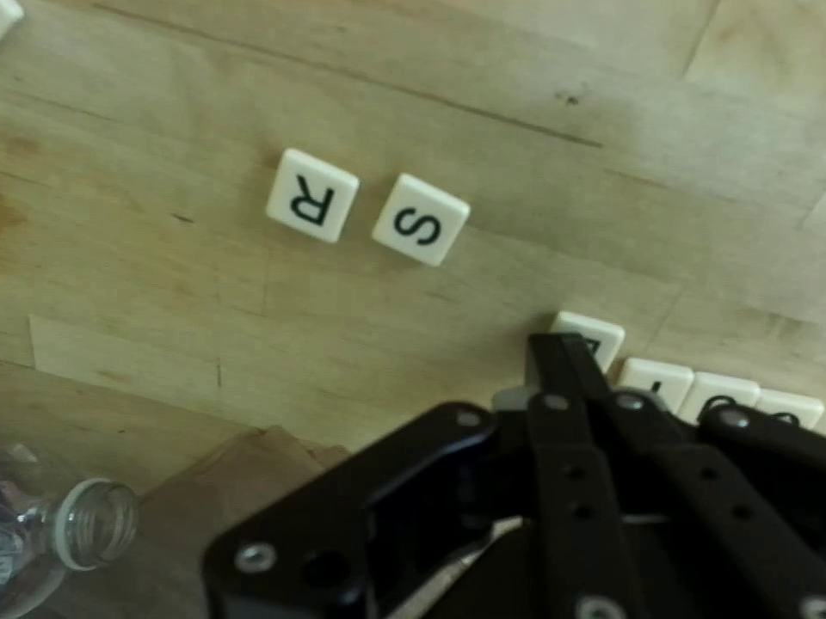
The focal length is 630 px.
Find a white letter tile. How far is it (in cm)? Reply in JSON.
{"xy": [600, 331], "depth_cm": 17.0}
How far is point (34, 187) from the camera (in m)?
0.16
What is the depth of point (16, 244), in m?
0.17
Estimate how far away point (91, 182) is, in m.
0.16
